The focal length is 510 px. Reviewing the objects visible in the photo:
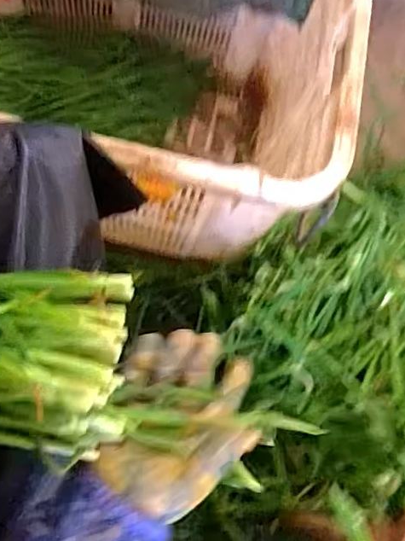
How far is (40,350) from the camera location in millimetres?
311

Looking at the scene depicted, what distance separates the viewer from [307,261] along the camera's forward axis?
725 mm

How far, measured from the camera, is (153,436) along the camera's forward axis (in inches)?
14.01

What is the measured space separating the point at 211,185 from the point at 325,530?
41.6 centimetres

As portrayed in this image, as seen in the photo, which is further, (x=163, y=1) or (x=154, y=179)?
(x=163, y=1)

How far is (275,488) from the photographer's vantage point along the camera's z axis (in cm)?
66.1

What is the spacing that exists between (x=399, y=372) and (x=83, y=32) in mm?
758

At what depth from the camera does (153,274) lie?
0.85 meters

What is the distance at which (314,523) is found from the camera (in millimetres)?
624

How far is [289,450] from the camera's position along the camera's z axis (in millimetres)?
659

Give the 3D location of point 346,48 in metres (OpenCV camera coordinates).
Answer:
(0.175, -0.278, 0.660)

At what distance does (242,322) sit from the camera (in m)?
0.65

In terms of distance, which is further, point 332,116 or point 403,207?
point 403,207

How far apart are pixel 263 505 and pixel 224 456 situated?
407mm

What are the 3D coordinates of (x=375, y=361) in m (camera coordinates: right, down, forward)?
(0.200, 0.107, 0.638)

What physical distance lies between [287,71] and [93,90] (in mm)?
337

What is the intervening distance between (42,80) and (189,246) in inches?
16.18

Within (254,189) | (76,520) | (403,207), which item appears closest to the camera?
(76,520)

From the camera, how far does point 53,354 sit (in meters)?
0.31

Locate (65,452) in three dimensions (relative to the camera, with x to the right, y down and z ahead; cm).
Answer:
(-9.4, 12.3, 33.6)

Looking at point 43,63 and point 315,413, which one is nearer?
point 315,413

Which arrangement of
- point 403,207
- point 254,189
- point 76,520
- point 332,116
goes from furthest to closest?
point 403,207, point 332,116, point 254,189, point 76,520

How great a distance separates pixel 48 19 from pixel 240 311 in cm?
64.8
